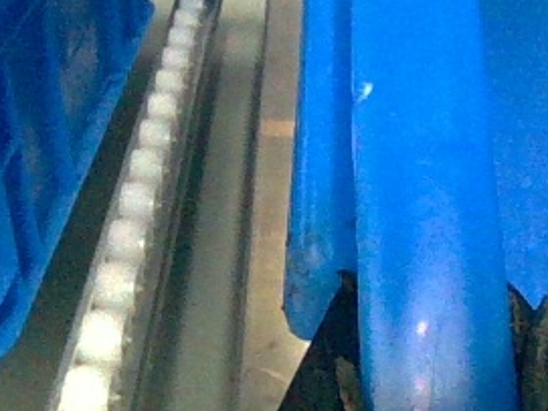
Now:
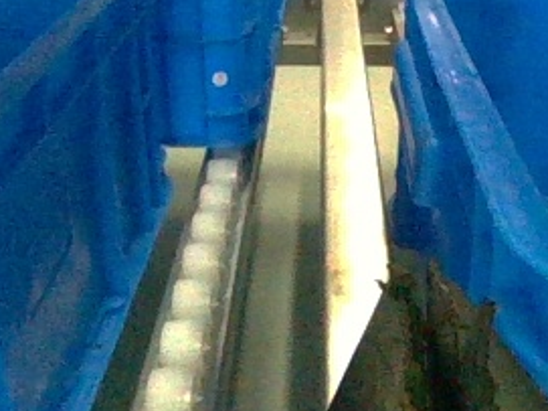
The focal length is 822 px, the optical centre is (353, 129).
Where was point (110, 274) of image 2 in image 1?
[112, 57]
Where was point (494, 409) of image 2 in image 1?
on the gripper
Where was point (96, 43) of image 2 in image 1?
out of view
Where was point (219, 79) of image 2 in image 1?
out of view
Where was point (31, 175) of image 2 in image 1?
out of view
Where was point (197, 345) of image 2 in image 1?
[173, 109]
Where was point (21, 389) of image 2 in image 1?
[64, 105]
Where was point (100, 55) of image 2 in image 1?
out of view
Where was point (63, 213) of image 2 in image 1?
[85, 2]
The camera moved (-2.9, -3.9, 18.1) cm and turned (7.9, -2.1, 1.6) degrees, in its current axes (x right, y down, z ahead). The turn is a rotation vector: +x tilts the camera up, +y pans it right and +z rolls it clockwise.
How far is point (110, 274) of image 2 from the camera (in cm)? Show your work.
Match in image 1: (112, 57)
Lens distortion: small
With the camera's turn undone = (112, 57) rotated by (-7.9, 2.1, -1.6) degrees = (145, 177)
Shift in y = 177 - 274 = -97 px
Pixels from centre = 177 - 129 = 48 px
Depth = (focal length * move down - pixels from centre * move ahead) / shift = (822 * (-3.9) - 48 * 18.1) / (-97) = (-3205.8 - 868.8) / (-97) = -4074.6 / (-97) = 42.0 cm
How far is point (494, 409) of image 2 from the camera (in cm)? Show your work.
Match in image 1: it moves with the camera, so can't triangulate
Depth ≈ 7.7 cm
